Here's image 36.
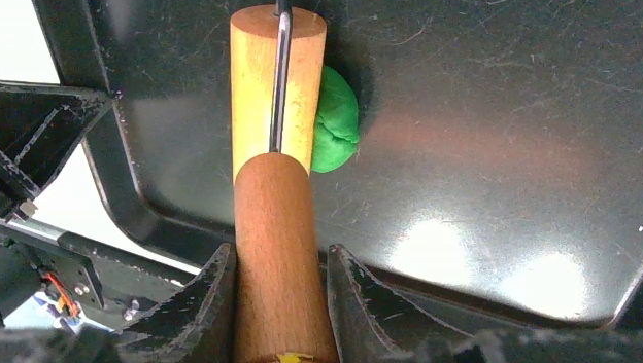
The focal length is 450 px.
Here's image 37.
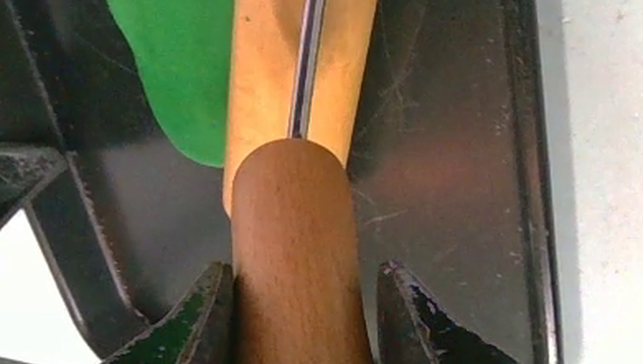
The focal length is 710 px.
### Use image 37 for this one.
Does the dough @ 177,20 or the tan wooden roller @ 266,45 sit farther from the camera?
The dough.

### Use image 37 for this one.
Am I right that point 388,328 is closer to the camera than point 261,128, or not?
Yep.

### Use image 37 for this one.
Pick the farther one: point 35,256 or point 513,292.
Point 35,256.

